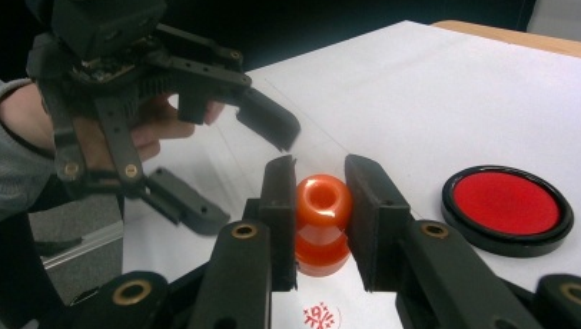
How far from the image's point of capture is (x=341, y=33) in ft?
2.196

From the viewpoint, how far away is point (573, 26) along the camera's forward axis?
4.154ft

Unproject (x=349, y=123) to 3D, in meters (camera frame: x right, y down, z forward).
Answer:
(0.061, -0.042, 0.318)

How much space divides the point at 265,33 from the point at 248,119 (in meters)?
0.429

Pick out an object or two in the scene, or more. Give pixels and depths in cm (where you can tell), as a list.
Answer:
- imprint (318, 316): 17.0 cm
- orange stamp (322, 225)

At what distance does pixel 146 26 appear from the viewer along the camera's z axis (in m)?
0.156

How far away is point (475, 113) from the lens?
293 millimetres

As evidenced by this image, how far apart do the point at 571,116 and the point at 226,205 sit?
30.3cm

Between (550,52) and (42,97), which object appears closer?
(42,97)

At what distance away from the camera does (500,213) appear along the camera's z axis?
186mm

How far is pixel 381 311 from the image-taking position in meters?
0.166

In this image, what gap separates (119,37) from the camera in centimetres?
14.7

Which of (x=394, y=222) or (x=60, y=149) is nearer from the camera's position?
(x=394, y=222)

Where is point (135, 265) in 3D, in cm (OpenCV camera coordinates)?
(-11.1, 7.2, 22.2)

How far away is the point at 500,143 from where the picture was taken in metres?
0.254

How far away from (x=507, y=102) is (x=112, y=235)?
133.1 cm

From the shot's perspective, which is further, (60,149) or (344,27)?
(344,27)

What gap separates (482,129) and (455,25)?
0.370 meters
